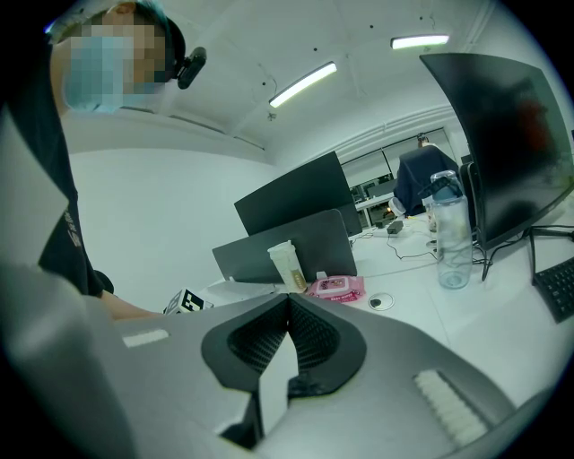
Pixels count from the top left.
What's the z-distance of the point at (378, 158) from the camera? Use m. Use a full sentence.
The estimated depth of the point at (378, 158) from the camera is 2.48 meters.
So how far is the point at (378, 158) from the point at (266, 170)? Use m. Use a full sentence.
The distance separating the point at (378, 158) and the point at (266, 170) is roughly 2.57 meters.
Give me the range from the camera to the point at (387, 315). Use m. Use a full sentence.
The camera's distance to the point at (387, 315) comes out to 0.23 meters.
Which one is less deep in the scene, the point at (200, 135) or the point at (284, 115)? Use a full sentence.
In this photo, of the point at (200, 135) and the point at (284, 115), the one closer to the camera is the point at (200, 135).
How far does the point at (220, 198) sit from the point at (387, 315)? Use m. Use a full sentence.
The straight-line distance between the point at (387, 315) and the point at (220, 198) is 2.17 meters.
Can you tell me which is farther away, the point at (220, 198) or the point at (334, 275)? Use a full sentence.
Of the point at (220, 198) and the point at (334, 275), the one with the larger depth is the point at (220, 198).
